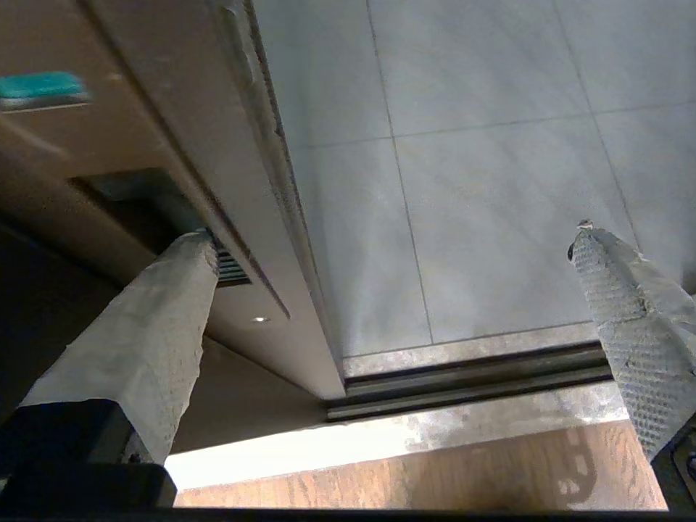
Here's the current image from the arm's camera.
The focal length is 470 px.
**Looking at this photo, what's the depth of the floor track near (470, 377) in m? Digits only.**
1.20

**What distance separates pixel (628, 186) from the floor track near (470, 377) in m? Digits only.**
0.77

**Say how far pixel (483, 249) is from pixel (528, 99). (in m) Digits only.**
0.52

